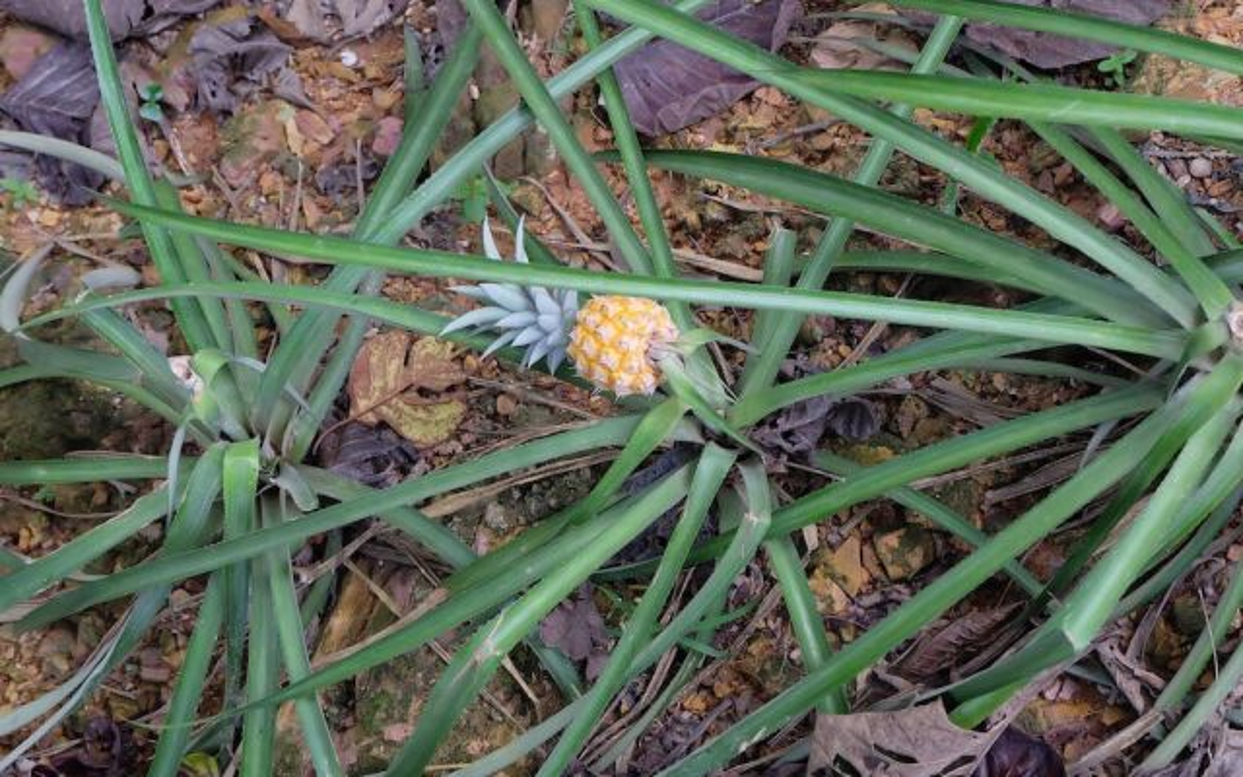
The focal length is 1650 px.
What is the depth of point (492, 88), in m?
2.543
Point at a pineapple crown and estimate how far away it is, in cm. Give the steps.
Position in the image: (519, 311)
Edge pixels: (482, 232), (564, 350)
Apparent span = sqrt((564 - 482)^2 + (350 - 232)^2) = 144 px
Real span ≈ 15.8 cm
Depth = focal length * real span / apparent span = 1650 * 15.8 / 144 = 181.0 cm
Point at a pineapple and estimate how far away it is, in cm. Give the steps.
Position in the image: (573, 331)
Edge pixels: (455, 290), (674, 358)
Apparent span = sqrt((674 - 455)^2 + (358 - 290)^2) = 229 px
Real span ≈ 24.8 cm
Depth = focal length * real span / apparent span = 1650 * 24.8 / 229 = 178.7 cm
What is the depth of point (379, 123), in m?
2.591
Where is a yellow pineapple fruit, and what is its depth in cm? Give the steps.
Position in the image: (622, 342)
Edge pixels: (568, 348), (676, 338)
Apparent span = sqrt((676 - 568)^2 + (348 - 338)^2) = 108 px
Real span ≈ 11.6 cm
Depth = focal length * real span / apparent span = 1650 * 11.6 / 108 = 177.2 cm
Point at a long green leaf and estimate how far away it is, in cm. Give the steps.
Position in the image: (335, 517)
Edge pixels: (32, 616), (632, 424)
Apparent span = sqrt((632 - 32)^2 + (616 - 424)^2) = 630 px
Real span ≈ 72.5 cm
Depth = focal length * real span / apparent span = 1650 * 72.5 / 630 = 189.9 cm
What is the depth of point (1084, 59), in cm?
238.8
